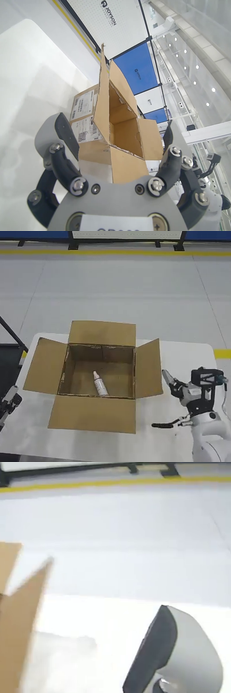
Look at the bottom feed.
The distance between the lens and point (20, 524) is 1.70 metres.
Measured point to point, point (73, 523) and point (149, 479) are 0.86 metres apart.
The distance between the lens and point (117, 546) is 1.58 metres.
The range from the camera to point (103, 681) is 0.43 metres.
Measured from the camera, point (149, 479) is 2.22 metres away.
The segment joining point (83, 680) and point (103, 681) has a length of 0.03 metres.
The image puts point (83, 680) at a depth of 0.43 metres.
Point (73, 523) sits 1.74 metres from the camera.
